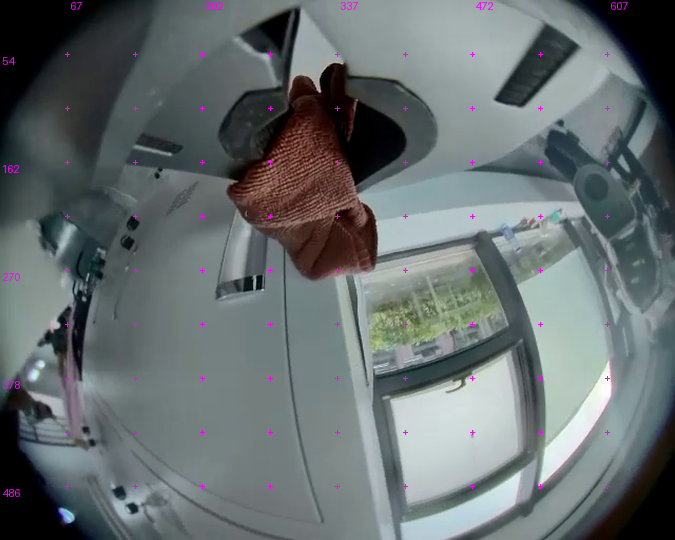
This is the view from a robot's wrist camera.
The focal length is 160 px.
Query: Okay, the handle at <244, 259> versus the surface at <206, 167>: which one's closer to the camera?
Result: surface at <206, 167>
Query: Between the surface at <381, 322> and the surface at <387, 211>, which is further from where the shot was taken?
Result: surface at <381, 322>
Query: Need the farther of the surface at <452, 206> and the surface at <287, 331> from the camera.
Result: surface at <452, 206>
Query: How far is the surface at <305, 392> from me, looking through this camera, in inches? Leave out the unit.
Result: 3.3
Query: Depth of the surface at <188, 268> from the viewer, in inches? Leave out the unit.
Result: 4.9
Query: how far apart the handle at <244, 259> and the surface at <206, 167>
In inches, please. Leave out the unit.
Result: 3.3
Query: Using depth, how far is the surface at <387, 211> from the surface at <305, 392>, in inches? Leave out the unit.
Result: 27.7
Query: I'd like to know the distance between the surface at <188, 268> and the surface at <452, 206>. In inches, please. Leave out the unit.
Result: 36.1
